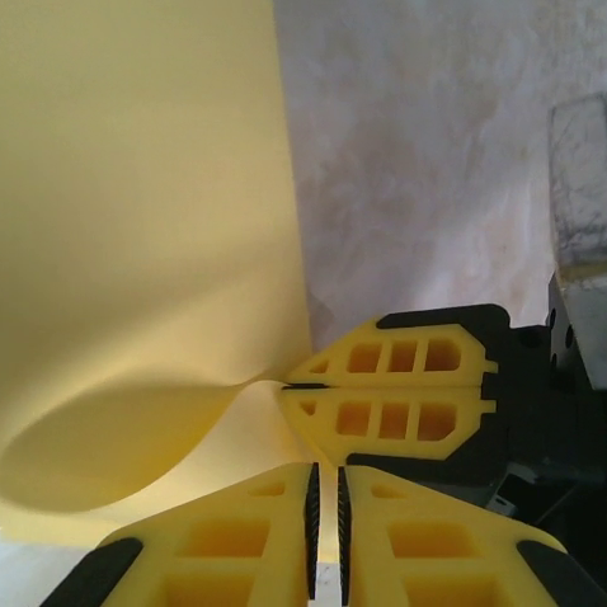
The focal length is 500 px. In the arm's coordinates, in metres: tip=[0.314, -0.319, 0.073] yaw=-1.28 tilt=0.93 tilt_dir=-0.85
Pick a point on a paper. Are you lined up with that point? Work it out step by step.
Paper: at (93, 188)
Going straight down, the gripper lands at: (161, 421)
Offset right in the image ≈ -0.015 m
Offset up in the image ≈ 0.058 m
Image right, in the arm's axes = (cos(yaw), sin(yaw)) = (cos(-1.28), sin(-1.28)) = (0.287, -0.958)
Image up, in the arm's axes = (-sin(yaw), cos(yaw)) = (0.958, 0.287)
Move = offset right * image right + offset up * image up = -0.015 * (0.287, -0.958) + 0.058 * (0.958, 0.287) = (0.051, 0.031) m
Target = tip + move = (0.314, -0.319) + (0.051, 0.031) = (0.365, -0.288) m
Distance to move = sqrt(0.051^2 + 0.031^2) = 0.060 m
Lined up (within 0.02 m)? 0.060 >= 0.02, so no
